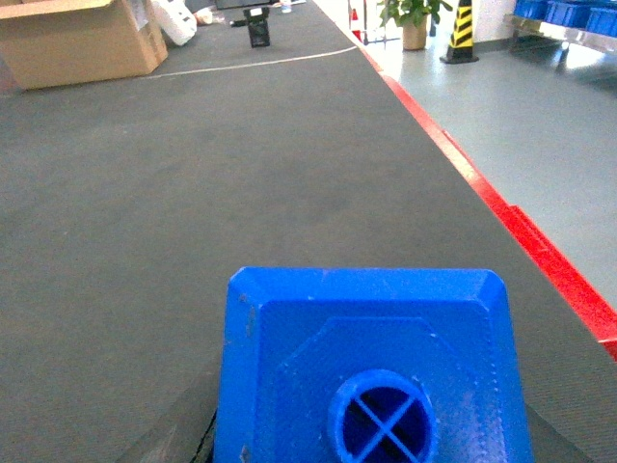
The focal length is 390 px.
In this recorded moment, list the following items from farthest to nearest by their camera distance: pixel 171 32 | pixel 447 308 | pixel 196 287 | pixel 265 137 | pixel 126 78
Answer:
1. pixel 171 32
2. pixel 126 78
3. pixel 265 137
4. pixel 196 287
5. pixel 447 308

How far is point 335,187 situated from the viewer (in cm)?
62.0

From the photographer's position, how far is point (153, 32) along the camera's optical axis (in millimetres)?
1372

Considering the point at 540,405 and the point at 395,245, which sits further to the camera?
the point at 395,245

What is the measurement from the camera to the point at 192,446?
64mm

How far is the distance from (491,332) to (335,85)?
1.071 metres

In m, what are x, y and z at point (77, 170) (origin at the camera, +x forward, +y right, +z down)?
(0.771, -0.478, -0.141)

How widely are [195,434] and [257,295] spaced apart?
1.06 inches

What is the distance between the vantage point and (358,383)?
0.198 feet

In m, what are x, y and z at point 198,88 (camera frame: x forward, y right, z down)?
(1.145, -0.352, -0.451)

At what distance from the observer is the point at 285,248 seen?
1.659 feet

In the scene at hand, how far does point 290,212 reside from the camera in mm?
573

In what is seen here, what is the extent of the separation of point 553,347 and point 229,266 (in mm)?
357

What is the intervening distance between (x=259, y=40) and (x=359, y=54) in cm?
46.7

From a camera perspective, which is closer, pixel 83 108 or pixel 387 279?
pixel 387 279

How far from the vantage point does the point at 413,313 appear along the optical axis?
0.204 feet

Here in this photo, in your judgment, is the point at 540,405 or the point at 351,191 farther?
the point at 351,191

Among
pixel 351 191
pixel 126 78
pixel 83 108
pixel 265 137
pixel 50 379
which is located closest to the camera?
pixel 50 379

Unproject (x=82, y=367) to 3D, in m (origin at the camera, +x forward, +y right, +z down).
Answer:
(0.383, -0.233, 0.125)

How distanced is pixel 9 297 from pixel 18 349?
0.347 feet

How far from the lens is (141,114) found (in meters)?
1.015

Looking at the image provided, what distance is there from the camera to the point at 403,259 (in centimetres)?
46.8

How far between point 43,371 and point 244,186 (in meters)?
0.378
